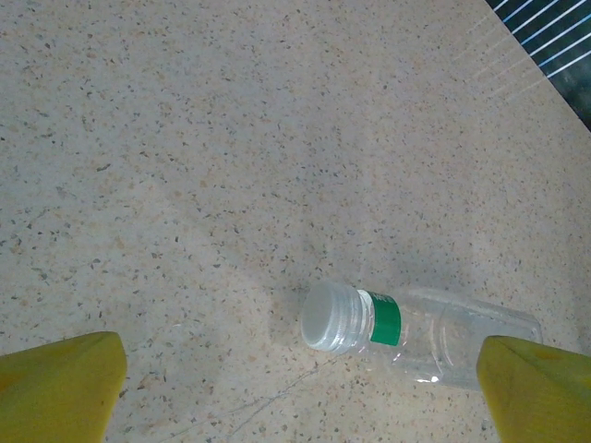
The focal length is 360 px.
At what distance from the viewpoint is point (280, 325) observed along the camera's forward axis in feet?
0.747

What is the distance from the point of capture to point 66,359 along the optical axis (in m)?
0.074

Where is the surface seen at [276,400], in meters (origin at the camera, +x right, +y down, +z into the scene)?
(-0.011, 0.108, 0.215)

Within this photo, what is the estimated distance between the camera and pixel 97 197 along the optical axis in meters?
0.201

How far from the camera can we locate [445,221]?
0.314 m

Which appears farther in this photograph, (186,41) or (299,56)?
(299,56)

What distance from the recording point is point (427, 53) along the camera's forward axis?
36.2 cm

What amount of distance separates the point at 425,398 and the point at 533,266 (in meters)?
0.188

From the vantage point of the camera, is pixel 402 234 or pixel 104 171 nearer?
pixel 104 171

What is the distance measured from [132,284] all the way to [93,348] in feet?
0.406

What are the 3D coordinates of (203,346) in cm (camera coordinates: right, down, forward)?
(-5.3, 7.2, 20.5)

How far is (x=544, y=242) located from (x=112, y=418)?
40.7 cm

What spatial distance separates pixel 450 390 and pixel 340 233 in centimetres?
14.8

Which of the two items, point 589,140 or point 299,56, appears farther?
point 589,140

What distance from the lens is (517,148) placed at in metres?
0.391

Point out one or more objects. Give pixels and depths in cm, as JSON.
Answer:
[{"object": "green-banded bottle", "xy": [406, 330], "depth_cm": 20.9}]

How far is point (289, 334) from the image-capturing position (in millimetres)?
229

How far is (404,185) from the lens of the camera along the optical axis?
304mm
